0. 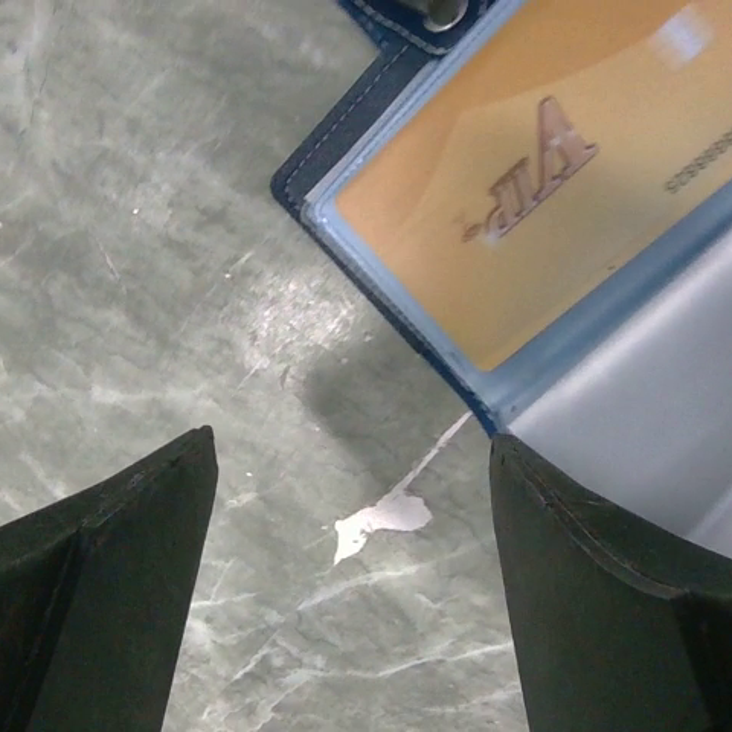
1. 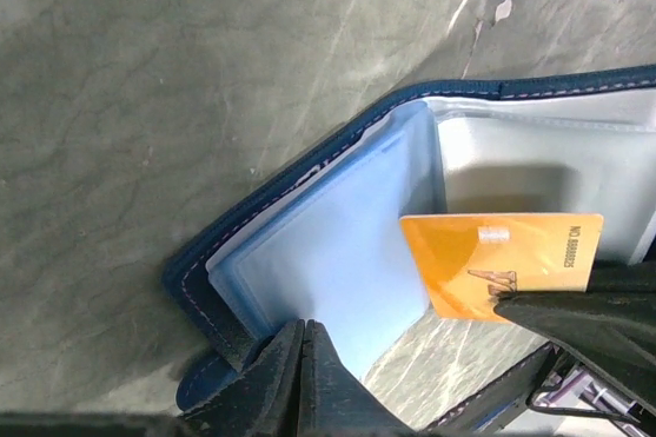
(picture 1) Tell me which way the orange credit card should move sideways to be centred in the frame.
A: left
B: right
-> A
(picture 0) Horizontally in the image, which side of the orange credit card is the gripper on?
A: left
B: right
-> A
